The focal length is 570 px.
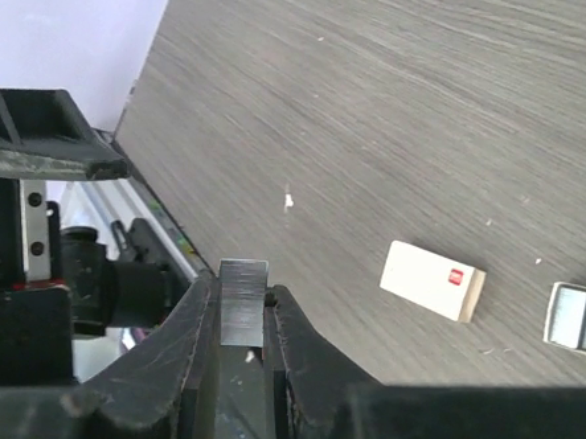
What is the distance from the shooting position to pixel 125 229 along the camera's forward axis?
61.2 centimetres

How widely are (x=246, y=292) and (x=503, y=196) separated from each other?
8.89 inches

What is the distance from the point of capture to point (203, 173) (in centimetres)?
53.9

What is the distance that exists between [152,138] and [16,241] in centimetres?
41.9

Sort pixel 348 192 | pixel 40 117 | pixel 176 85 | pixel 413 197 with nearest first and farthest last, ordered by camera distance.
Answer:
pixel 40 117 < pixel 413 197 < pixel 348 192 < pixel 176 85

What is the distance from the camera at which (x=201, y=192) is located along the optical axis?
0.535 meters

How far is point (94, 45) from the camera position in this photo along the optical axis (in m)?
0.691

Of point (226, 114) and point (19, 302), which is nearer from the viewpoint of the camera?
point (19, 302)

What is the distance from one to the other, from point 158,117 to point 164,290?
0.668 ft

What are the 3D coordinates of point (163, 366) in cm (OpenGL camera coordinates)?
(-1.9, -2.2, -8.4)

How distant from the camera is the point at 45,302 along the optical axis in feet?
0.707

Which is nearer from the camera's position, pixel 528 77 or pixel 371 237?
pixel 528 77

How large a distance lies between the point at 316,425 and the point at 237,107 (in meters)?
0.486

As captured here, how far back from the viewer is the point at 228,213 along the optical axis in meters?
0.501

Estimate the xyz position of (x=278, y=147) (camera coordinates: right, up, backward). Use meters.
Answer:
(-0.013, 0.058, -0.464)

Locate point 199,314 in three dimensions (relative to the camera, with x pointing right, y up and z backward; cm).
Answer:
(-1.8, -1.8, -11.0)

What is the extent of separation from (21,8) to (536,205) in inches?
23.02

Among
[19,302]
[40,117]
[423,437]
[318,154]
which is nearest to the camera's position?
[423,437]

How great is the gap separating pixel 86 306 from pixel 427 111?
11.78 inches

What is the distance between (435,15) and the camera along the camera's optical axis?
14.54 inches

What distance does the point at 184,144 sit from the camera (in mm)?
570

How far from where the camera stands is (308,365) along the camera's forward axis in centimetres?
8.6

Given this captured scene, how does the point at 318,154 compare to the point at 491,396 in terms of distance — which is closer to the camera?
the point at 491,396
